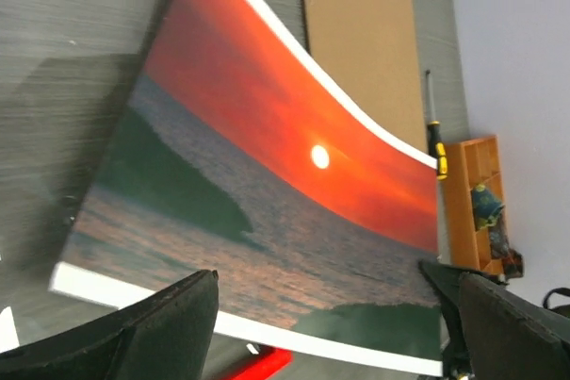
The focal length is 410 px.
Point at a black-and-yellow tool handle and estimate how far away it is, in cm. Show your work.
Location: (433, 143)
Edges: (430, 122), (442, 179)
Span in pixels = sqrt((442 - 430)^2 + (179 - 122)^2) = 58 px
Real span ≈ 10.5 cm
Depth = focal length * real span / span in pixels = 410 * 10.5 / 58 = 74.2 cm
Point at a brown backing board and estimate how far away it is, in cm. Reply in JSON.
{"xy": [362, 30], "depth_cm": 55.7}
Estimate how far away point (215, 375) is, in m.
0.340
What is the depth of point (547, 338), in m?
0.084
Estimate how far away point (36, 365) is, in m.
0.063
